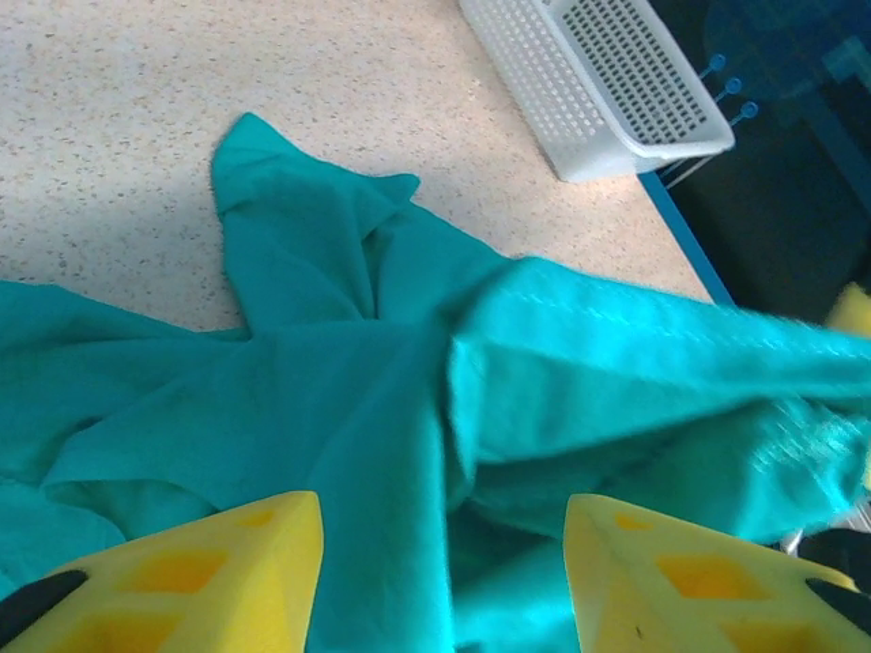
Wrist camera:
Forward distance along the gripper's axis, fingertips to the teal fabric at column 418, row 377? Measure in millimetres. 25 mm forward.
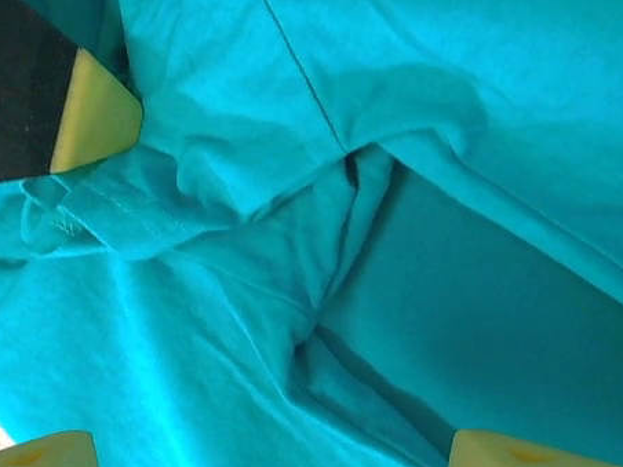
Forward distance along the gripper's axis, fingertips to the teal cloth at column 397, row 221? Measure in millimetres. 72 mm forward.
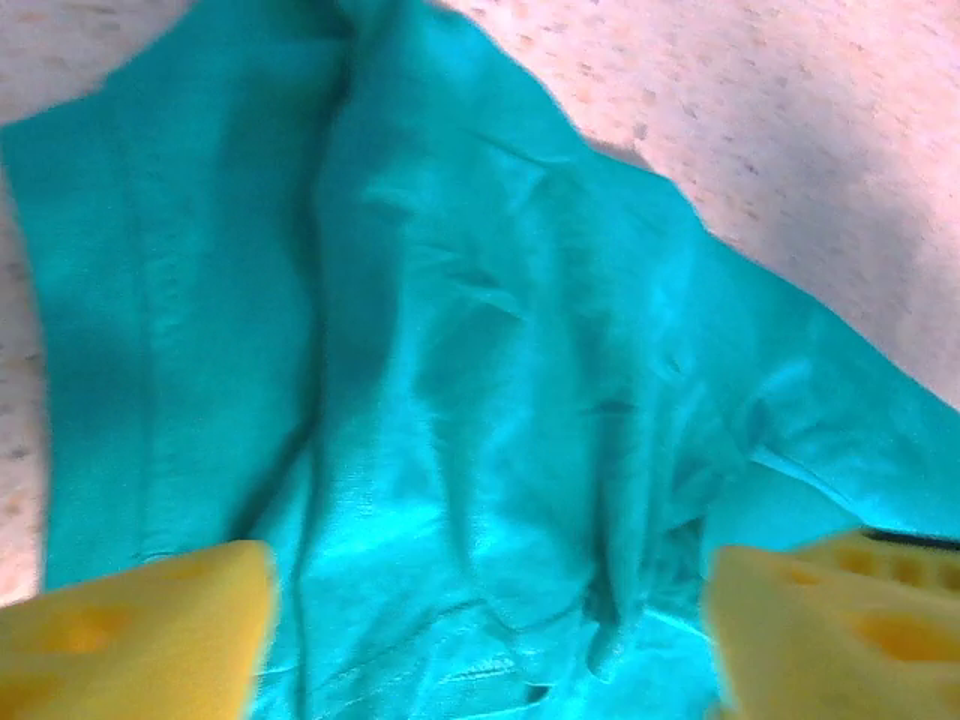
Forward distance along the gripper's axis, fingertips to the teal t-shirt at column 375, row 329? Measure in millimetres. 48 mm forward.
